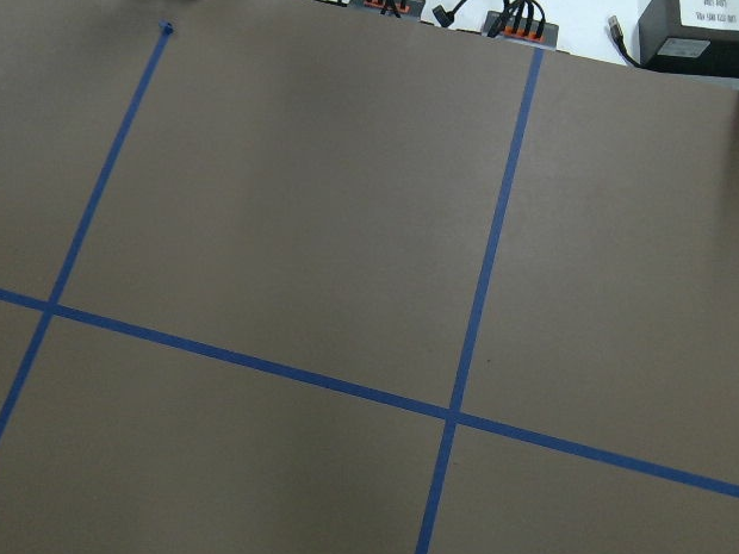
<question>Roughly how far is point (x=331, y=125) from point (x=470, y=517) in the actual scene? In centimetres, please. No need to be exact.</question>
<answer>Around 40 cm</answer>
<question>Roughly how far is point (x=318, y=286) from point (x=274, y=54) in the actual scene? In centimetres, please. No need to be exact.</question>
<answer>Around 27 cm</answer>
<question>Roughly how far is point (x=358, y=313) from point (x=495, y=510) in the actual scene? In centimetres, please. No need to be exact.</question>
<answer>Around 21 cm</answer>
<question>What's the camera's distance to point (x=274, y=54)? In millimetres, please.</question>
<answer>Around 597 mm</answer>
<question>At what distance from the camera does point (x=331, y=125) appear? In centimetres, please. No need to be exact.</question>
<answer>Around 57 cm</answer>
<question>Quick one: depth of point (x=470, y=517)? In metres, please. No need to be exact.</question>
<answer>Around 0.47 m</answer>
